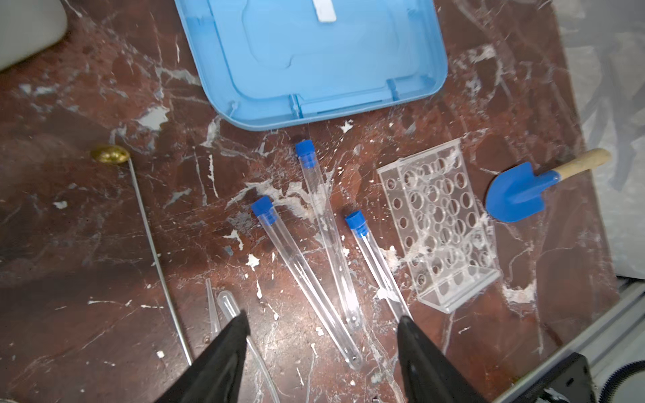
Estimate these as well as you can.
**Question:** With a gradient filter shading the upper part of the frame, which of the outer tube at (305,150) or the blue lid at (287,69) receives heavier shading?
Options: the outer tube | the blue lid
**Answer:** the blue lid

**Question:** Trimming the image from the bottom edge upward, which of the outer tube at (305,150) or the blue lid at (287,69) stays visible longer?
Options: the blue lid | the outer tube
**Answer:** the blue lid

